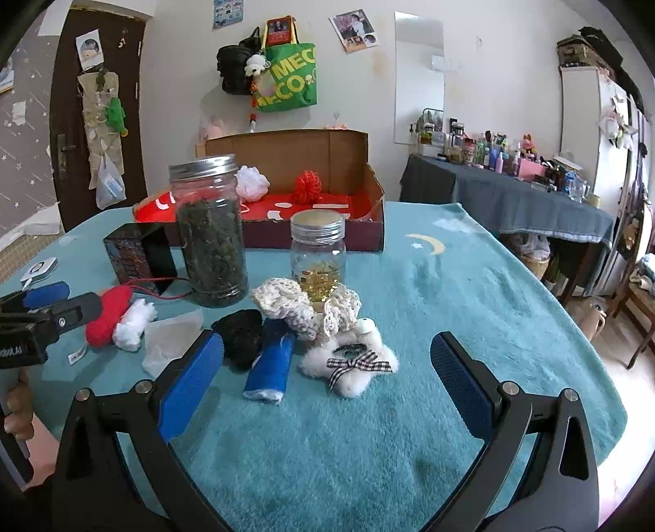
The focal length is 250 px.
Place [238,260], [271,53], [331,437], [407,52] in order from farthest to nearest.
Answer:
[407,52], [271,53], [238,260], [331,437]

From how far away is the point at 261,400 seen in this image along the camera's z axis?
0.437ft

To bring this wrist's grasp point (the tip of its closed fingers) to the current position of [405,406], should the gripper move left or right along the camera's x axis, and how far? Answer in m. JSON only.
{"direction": "right", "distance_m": 0.047}

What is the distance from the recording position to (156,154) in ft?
4.59

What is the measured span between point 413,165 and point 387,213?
0.95 m

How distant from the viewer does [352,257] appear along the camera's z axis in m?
0.29

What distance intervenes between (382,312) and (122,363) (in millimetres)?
221

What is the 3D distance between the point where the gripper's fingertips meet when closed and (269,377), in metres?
0.05

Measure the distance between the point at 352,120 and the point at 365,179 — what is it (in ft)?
3.36

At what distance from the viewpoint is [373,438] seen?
111mm

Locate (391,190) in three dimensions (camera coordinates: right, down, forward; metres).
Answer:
(0.401, -0.422, 1.447)

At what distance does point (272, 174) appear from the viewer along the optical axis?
0.51 meters

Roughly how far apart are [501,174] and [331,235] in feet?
4.31

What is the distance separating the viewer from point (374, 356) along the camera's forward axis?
0.15 m

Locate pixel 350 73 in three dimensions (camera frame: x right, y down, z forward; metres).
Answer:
(0.141, -1.050, 1.123)

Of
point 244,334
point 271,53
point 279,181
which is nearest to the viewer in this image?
point 244,334

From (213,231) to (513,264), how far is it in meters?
0.35

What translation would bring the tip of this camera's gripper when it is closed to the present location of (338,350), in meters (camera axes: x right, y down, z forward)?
(0.008, 0.022, 0.029)

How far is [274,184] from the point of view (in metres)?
0.52

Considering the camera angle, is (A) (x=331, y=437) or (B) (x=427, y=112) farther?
(B) (x=427, y=112)

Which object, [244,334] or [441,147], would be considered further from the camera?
[441,147]

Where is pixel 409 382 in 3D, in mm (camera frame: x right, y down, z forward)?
(54, 79, 144)

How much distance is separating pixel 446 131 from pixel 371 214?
137.2 cm

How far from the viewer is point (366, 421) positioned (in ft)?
0.40

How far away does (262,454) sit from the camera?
3.98 inches

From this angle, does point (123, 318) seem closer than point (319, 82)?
Yes

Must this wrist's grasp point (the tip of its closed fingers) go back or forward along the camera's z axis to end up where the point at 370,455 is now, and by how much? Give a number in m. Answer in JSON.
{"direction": "back", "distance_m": 0.027}
